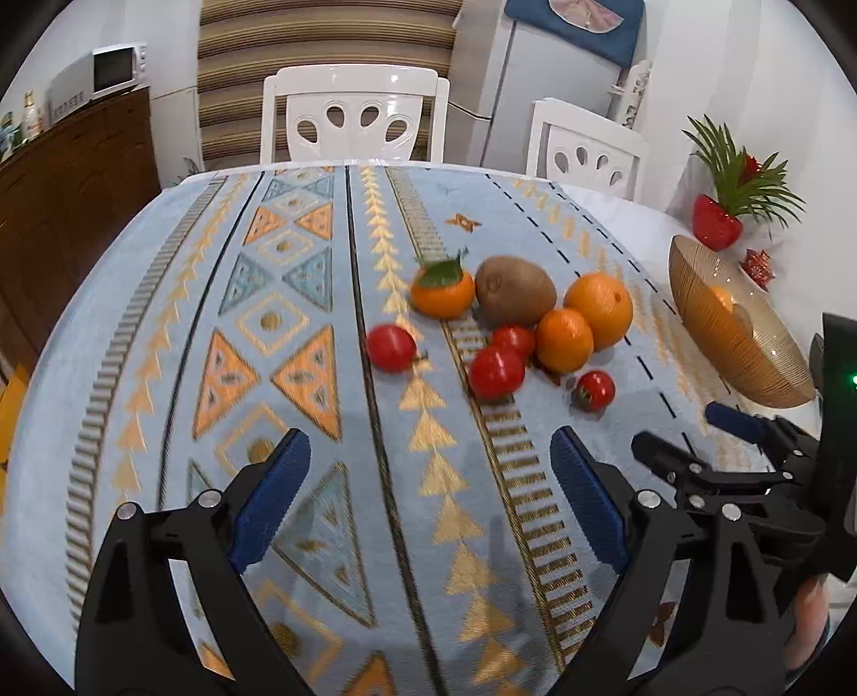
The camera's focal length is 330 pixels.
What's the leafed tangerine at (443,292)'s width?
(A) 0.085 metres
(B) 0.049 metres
B
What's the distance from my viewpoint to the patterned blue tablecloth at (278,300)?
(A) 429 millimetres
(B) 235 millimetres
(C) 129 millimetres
B
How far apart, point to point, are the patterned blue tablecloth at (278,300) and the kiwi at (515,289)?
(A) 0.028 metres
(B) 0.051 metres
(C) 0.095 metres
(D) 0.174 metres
D
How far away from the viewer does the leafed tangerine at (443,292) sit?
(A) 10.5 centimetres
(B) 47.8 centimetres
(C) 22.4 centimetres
C
